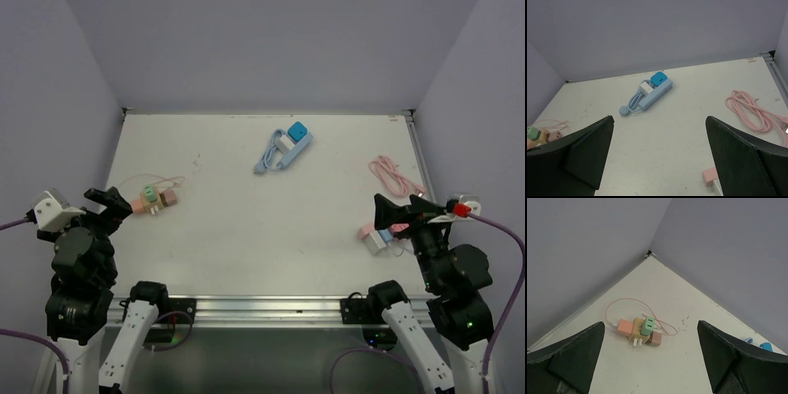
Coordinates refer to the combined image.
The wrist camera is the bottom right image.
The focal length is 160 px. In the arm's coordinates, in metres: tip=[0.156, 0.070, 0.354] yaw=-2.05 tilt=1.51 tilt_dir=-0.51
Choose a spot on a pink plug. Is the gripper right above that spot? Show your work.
Pink plug: at (625, 327)
Going straight down, the gripper lands at: (602, 385)
Gap right in the picture ≈ 0.029 m
Gap up in the picture ≈ 0.148 m
Picture right, in the arm's axes = (cos(yaw), sin(yaw)) = (cos(-2.05), sin(-2.05)) = (-0.461, -0.887)
Picture up, in the arm's axes = (-sin(yaw), cos(yaw)) = (0.887, -0.461)
Move = gap right * picture right + gap up * picture up = 0.029 * (-0.461, -0.887) + 0.148 * (0.887, -0.461) = (0.118, -0.094) m
Goal = tip + move = (0.156, 0.070) + (0.118, -0.094) = (0.274, -0.024) m
Length of the move = sqrt(0.118^2 + (-0.094)^2) = 0.151 m
Lined up (within 0.02 m)? 0.151 >= 0.02, so no
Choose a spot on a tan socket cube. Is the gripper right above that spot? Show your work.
Tan socket cube: at (637, 328)
Going straight down, the gripper lands at: (602, 385)
Gap right in the picture ≈ 0.064 m
Gap up in the picture ≈ 0.146 m
Picture right, in the arm's axes = (cos(yaw), sin(yaw)) = (cos(-2.05), sin(-2.05)) = (-0.461, -0.887)
Picture up, in the arm's axes = (-sin(yaw), cos(yaw)) = (0.887, -0.461)
Move = gap right * picture right + gap up * picture up = 0.064 * (-0.461, -0.887) + 0.146 * (0.887, -0.461) = (0.100, -0.124) m
Goal = tip + move = (0.156, 0.070) + (0.100, -0.124) = (0.256, -0.054) m
Length of the move = sqrt(0.100^2 + (-0.124)^2) = 0.159 m
Lined up (within 0.02 m)? 0.159 >= 0.02, so no
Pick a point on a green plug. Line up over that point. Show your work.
Green plug: at (648, 325)
Going straight down, the gripper lands at: (602, 385)
Gap right in the picture ≈ 0.082 m
Gap up in the picture ≈ 0.139 m
Picture right, in the arm's axes = (cos(yaw), sin(yaw)) = (cos(-2.05), sin(-2.05)) = (-0.461, -0.887)
Picture up, in the arm's axes = (-sin(yaw), cos(yaw)) = (0.887, -0.461)
Move = gap right * picture right + gap up * picture up = 0.082 * (-0.461, -0.887) + 0.139 * (0.887, -0.461) = (0.085, -0.137) m
Goal = tip + move = (0.156, 0.070) + (0.085, -0.137) = (0.241, -0.067) m
Length of the move = sqrt(0.085^2 + (-0.137)^2) = 0.161 m
Already lined up (within 0.02 m)? 0.161 >= 0.02, so no
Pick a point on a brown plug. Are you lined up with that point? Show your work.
Brown plug: at (656, 339)
Going straight down, the gripper lands at: (602, 385)
Gap right in the picture ≈ 0.134 m
Gap up in the picture ≈ 0.134 m
Picture right, in the arm's axes = (cos(yaw), sin(yaw)) = (cos(-2.05), sin(-2.05)) = (-0.461, -0.887)
Picture up, in the arm's axes = (-sin(yaw), cos(yaw)) = (0.887, -0.461)
Move = gap right * picture right + gap up * picture up = 0.134 * (-0.461, -0.887) + 0.134 * (0.887, -0.461) = (0.057, -0.181) m
Goal = tip + move = (0.156, 0.070) + (0.057, -0.181) = (0.213, -0.111) m
Length of the move = sqrt(0.057^2 + (-0.181)^2) = 0.190 m
Lined up (within 0.02 m)? 0.190 >= 0.02, so no
